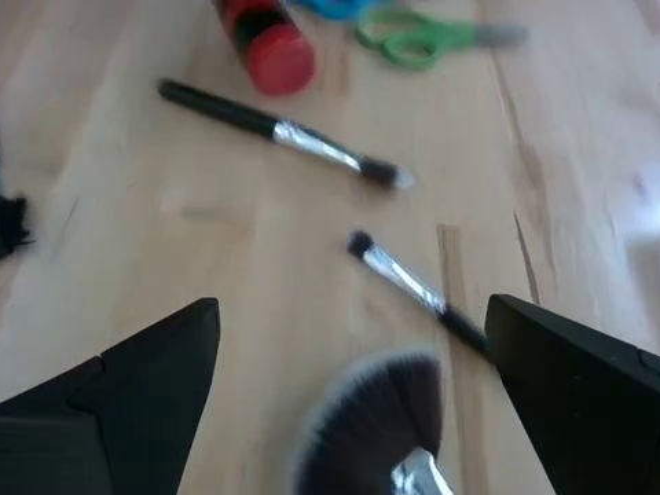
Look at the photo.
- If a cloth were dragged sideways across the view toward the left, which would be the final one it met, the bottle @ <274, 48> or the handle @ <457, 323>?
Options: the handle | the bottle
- the bottle
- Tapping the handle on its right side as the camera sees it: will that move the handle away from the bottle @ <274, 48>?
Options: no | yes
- no
